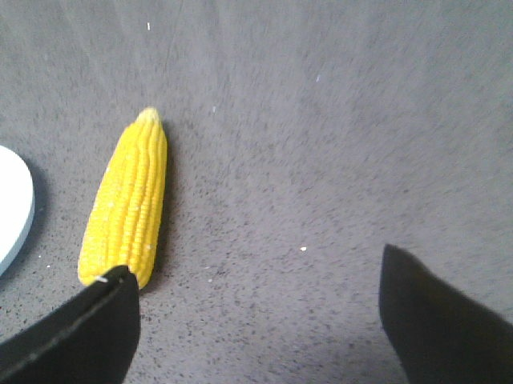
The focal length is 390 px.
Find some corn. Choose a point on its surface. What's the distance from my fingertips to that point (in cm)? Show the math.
Where the fingertips would meet: at (264, 290), depth ~ 11.7 cm
Corn: at (122, 231), depth ~ 27.7 cm
Ahead = object depth - fingertip depth = 27.7 - 11.7 = 16.0 cm
Right of the fingertips ~ -9.5 cm
Down from the fingertips ~ 0.2 cm
Total distance = sqrt(ahead**2 + right**2 + down**2) = sqrt(16.0**2 + (-9.5)**2 + 0.2**2) = 18.6 cm
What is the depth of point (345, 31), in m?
0.48
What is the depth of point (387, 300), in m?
0.11
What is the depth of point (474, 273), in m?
0.29
